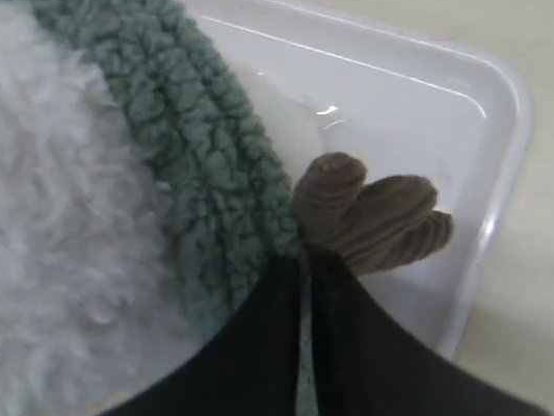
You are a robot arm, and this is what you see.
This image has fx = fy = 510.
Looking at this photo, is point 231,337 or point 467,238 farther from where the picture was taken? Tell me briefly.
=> I'd go with point 467,238.
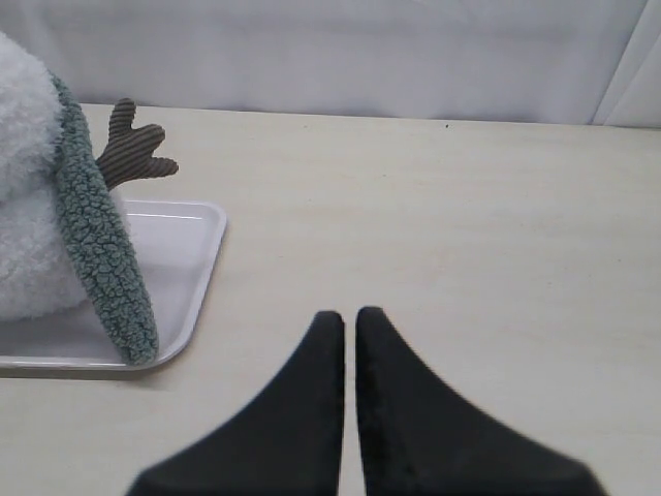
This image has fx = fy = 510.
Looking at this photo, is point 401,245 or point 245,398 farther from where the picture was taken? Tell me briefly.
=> I'd go with point 401,245.
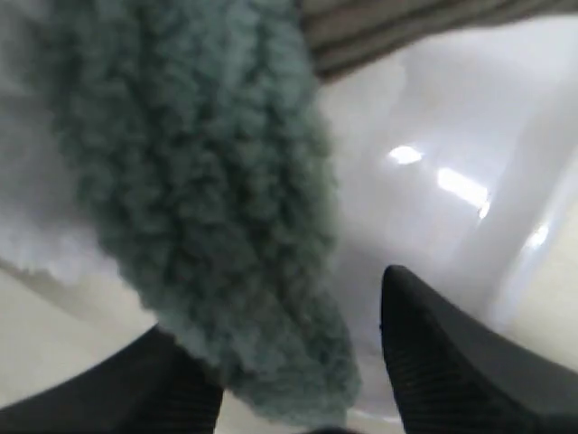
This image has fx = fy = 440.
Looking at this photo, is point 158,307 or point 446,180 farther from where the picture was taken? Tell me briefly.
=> I'd go with point 446,180.
